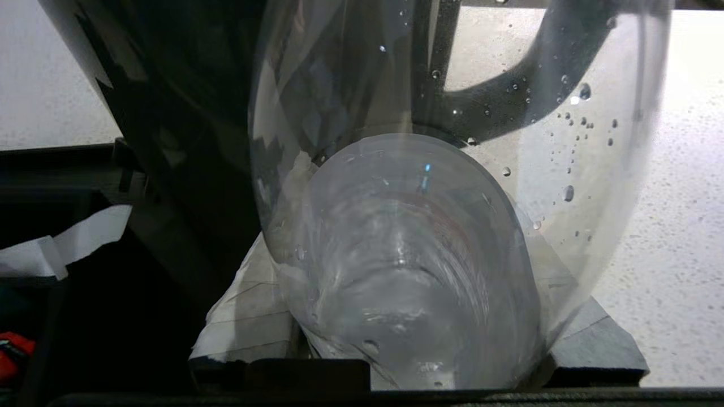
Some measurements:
Prompt: How much distance separates the camera from the surface at (64,102) (mm)?
Response: 286 mm.

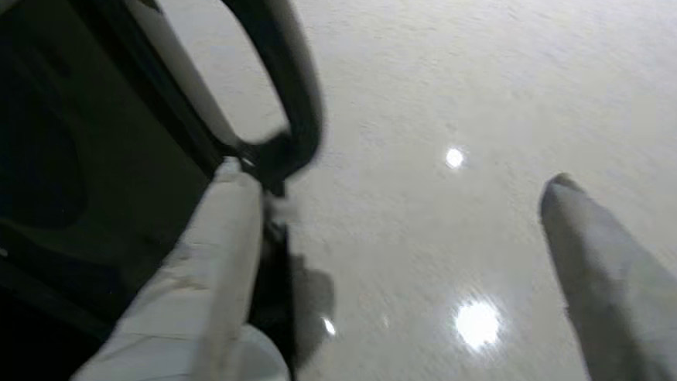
Prompt: How much distance separates the camera from the surface at (494,202) (mm)?
Response: 330 mm.

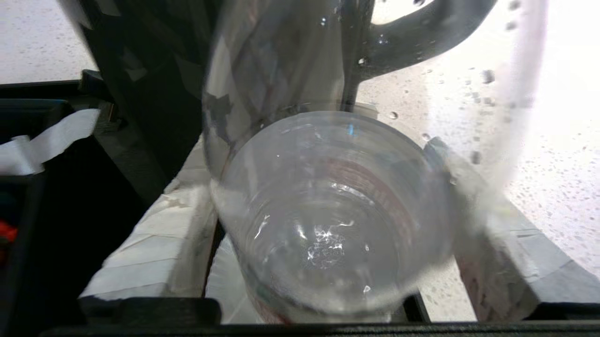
Prompt: How much distance separates the camera from the surface at (582,153) (mm)?
Response: 258 mm.

